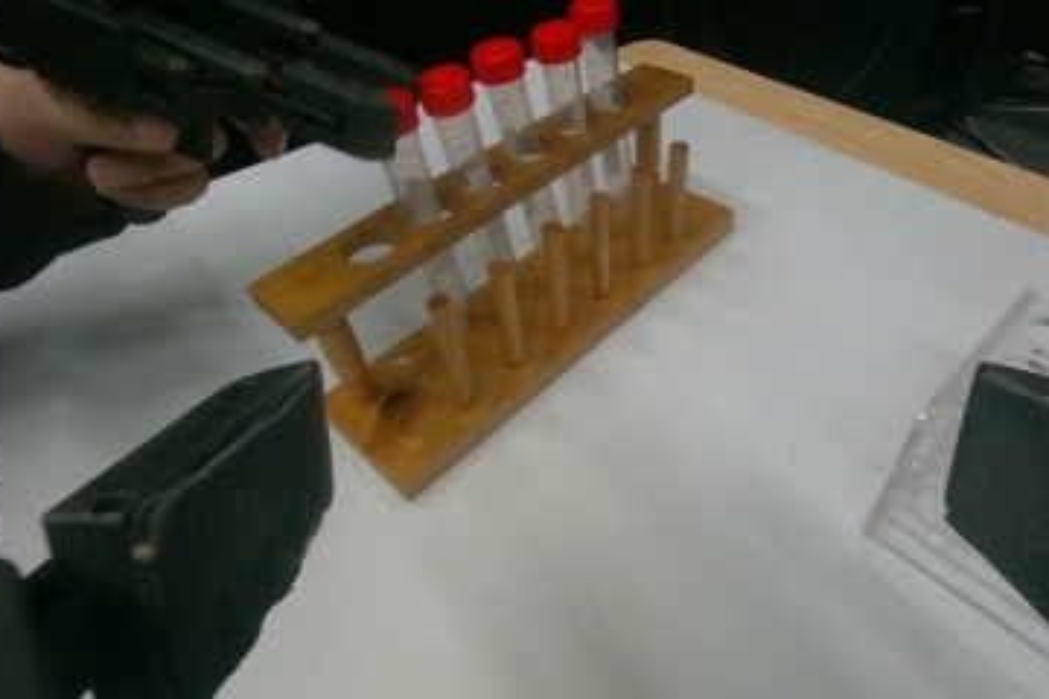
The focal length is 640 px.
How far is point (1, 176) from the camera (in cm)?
24.8
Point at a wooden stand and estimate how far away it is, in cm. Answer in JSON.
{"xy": [418, 400], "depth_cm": 28.2}
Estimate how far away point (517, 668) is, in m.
0.215
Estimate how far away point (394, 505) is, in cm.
26.4
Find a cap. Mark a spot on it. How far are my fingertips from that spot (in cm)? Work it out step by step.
Where the fingertips would meet: pixel (623, 386), depth ≈ 11.2 cm
Cap: pixel (447, 94), depth ≈ 23.5 cm
Ahead = object depth - fingertip depth = 23.5 - 11.2 = 12.3 cm
Right of the fingertips ≈ -5.5 cm
Down from the fingertips ≈ -10.1 cm
Straight-line distance = sqrt(ahead^2 + right^2 + down^2) = sqrt(12.3^2 + (-5.5)^2 + (-10.1)^2) = 16.8 cm
